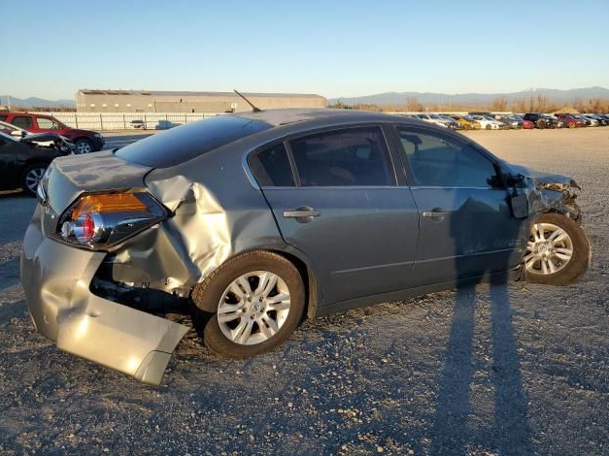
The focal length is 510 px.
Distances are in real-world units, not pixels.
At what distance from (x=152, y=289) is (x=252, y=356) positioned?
2.61ft

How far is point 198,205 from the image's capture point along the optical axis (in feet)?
10.0

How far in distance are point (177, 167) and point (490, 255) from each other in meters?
2.68

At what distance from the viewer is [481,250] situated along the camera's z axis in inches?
166

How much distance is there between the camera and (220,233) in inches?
120

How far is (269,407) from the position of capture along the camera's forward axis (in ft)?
9.22

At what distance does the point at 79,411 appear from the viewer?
8.90 feet

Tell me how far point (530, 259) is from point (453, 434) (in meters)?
2.66

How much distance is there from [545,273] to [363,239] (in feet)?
7.26

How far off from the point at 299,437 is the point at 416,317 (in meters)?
1.76

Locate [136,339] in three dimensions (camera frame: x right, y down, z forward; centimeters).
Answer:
(-93, 62, 282)

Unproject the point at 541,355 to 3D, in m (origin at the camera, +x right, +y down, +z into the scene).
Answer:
(1.61, 0.87, 3.43)

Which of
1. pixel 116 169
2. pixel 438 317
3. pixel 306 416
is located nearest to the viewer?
pixel 306 416

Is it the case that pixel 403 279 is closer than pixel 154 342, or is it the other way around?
pixel 154 342

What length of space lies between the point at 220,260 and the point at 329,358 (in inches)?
39.0

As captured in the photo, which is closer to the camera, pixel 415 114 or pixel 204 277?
pixel 204 277

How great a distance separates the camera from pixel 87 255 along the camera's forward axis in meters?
2.90

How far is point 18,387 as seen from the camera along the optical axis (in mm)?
2916

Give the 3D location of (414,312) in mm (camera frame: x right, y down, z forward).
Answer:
(890, 689, 4110)

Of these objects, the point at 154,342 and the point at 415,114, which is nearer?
the point at 154,342

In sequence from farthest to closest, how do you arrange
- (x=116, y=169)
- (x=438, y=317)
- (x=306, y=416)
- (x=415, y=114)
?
(x=415, y=114)
(x=438, y=317)
(x=116, y=169)
(x=306, y=416)

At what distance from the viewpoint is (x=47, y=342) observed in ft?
11.4

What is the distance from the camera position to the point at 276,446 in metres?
2.47
